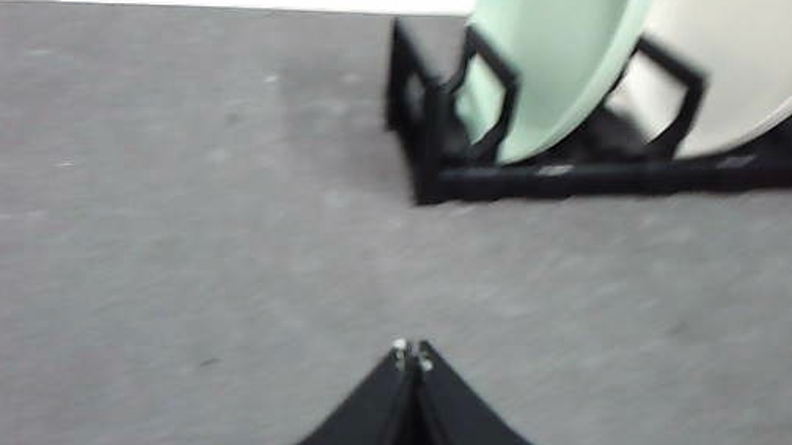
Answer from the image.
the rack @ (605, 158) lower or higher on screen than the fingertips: Higher.
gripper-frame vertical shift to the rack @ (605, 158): Down by 5.2 cm.
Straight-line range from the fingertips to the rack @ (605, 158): 36.2 cm.
